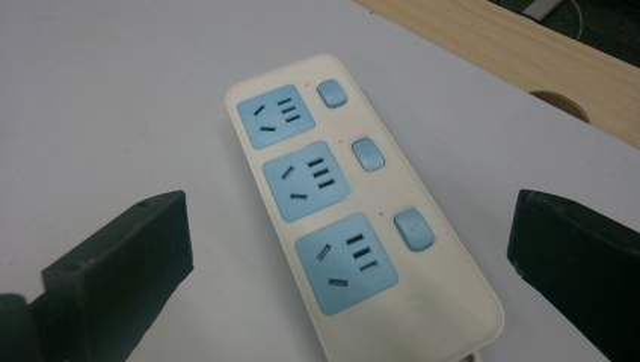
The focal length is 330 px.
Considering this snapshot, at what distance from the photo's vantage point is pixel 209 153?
200 millimetres

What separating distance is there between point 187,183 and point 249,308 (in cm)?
8.1

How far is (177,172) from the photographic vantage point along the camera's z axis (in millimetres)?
195

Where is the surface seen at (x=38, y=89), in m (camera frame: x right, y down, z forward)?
(-0.201, -0.065, 0.233)

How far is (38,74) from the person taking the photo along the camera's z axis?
9.46 inches

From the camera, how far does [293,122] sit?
171 millimetres

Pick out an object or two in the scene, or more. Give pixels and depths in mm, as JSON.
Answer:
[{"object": "cream power strip", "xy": [355, 204], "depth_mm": 148}]

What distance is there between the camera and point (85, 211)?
18.6 centimetres

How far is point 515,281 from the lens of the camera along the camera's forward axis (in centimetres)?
15.7

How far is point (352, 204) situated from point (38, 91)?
0.798 feet

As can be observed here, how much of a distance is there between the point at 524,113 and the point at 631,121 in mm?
89

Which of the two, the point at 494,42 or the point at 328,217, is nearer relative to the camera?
the point at 328,217

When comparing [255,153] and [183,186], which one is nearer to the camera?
[255,153]

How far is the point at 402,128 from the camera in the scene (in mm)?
201

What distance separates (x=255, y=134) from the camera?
6.62 inches

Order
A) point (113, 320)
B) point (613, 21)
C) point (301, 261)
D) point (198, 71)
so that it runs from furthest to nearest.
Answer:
point (613, 21), point (198, 71), point (301, 261), point (113, 320)

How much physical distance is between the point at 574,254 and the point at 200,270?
0.505ft

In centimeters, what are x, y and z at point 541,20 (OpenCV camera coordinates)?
(81.8, -59.1, 120.0)
